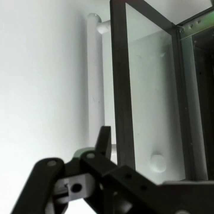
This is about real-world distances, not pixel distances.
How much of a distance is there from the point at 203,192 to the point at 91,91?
0.194 m

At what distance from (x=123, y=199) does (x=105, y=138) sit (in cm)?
5.5

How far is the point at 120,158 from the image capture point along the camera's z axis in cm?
22.6

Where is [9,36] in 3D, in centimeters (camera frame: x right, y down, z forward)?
(-10.7, -7.8, 25.6)

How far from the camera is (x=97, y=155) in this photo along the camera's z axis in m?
0.117

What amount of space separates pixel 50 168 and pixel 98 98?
0.162 m

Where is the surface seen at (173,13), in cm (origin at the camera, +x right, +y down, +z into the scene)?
(13.5, -19.2, 43.5)

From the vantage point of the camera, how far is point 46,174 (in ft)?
0.337

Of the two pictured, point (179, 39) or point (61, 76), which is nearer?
point (61, 76)

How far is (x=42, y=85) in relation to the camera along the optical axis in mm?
264

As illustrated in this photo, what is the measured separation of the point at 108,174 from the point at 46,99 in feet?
0.613

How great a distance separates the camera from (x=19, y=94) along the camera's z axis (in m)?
0.248

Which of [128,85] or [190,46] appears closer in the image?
[128,85]

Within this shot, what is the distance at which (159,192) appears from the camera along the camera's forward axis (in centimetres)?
7.9

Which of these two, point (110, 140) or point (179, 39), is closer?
point (110, 140)

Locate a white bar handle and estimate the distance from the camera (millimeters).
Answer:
[95,77], 267 millimeters

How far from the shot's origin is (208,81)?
0.376m

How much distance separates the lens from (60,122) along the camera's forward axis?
0.265 m
